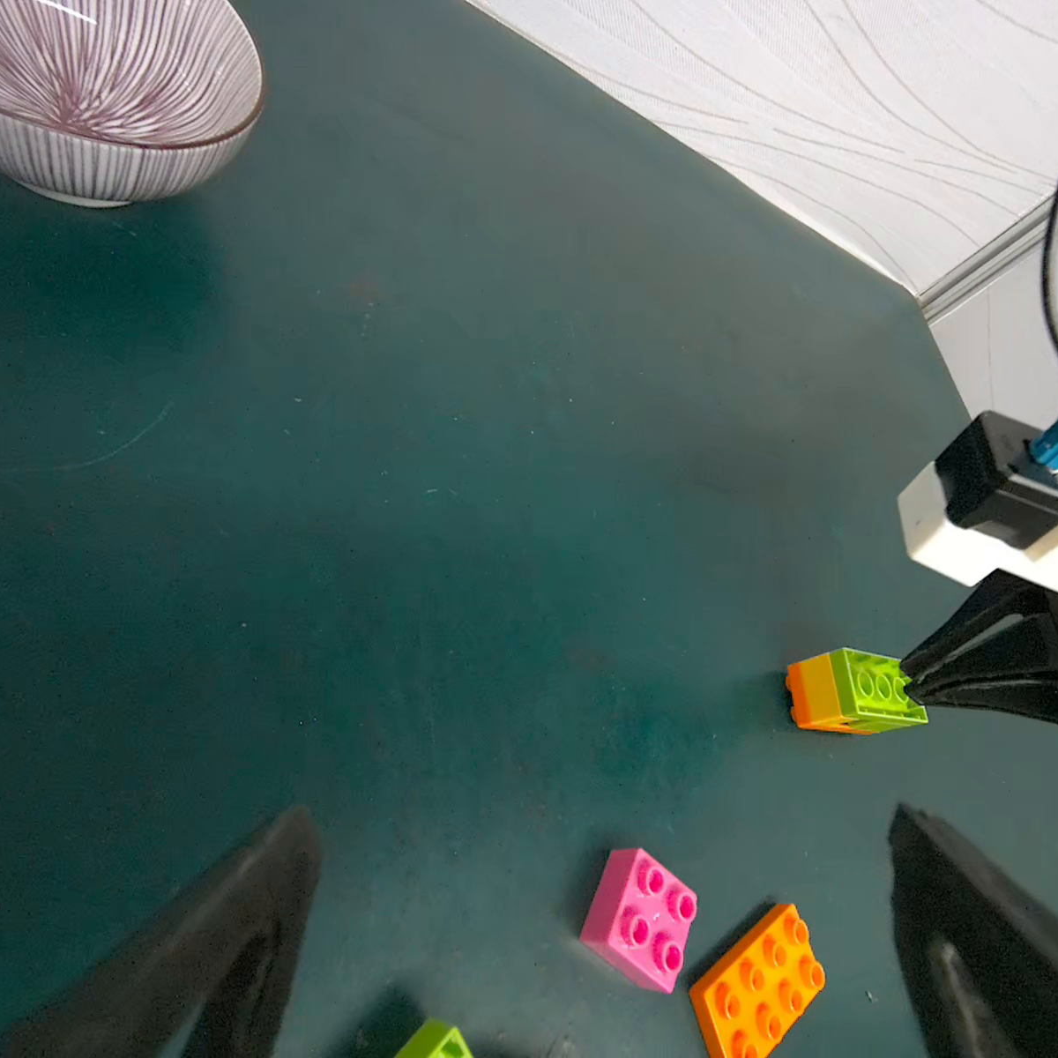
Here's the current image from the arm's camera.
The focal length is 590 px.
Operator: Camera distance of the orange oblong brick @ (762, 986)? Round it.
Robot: 9 inches.
